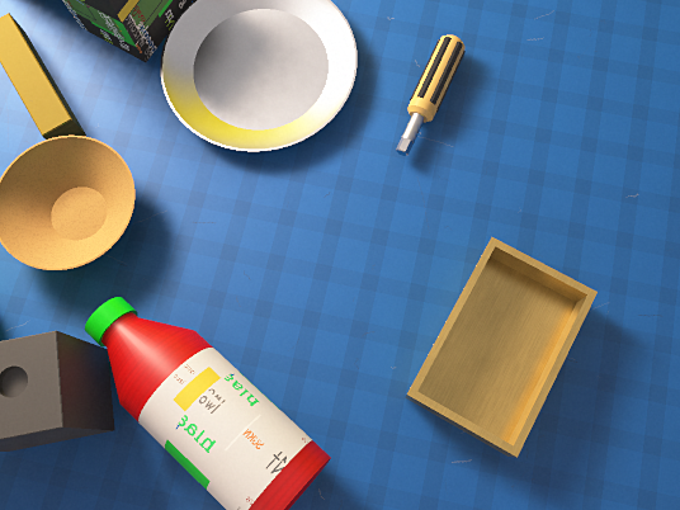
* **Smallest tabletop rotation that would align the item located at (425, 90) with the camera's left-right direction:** 65 degrees
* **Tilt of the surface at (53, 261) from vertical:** 44 degrees
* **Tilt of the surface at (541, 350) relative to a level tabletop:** 0 degrees
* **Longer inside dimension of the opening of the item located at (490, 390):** 0.106 meters
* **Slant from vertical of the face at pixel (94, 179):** 49 degrees
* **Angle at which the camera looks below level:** 75 degrees
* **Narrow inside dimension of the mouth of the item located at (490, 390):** 0.065 meters
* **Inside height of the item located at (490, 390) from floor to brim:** 0.025 meters
